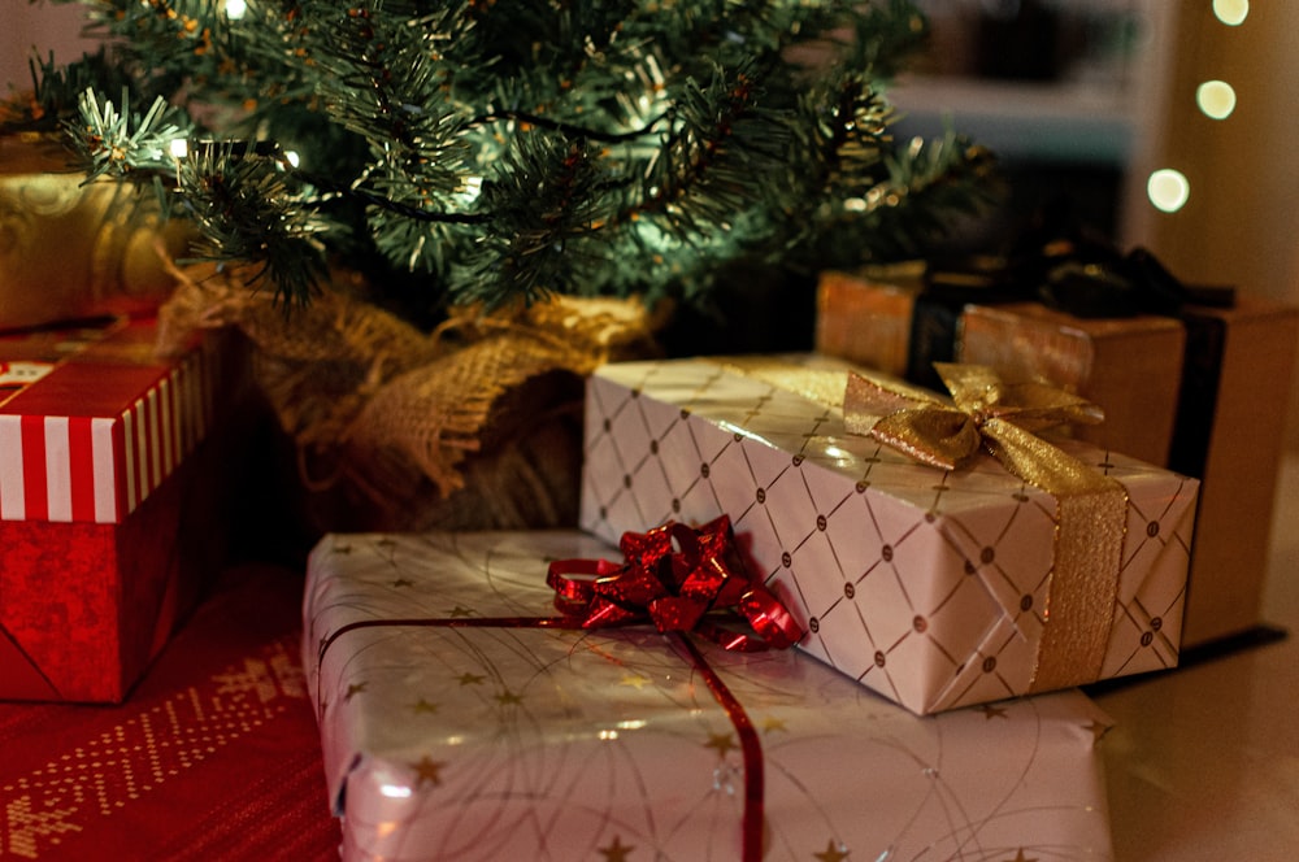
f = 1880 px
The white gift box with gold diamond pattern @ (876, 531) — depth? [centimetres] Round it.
~72 centimetres.
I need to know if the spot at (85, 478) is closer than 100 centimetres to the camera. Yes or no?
Yes.
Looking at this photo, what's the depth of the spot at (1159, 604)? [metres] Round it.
~0.76 metres.
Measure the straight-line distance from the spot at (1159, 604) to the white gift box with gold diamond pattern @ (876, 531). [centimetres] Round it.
~13 centimetres.
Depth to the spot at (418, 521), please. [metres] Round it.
~0.93 metres.
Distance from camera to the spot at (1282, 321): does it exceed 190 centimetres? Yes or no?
No.
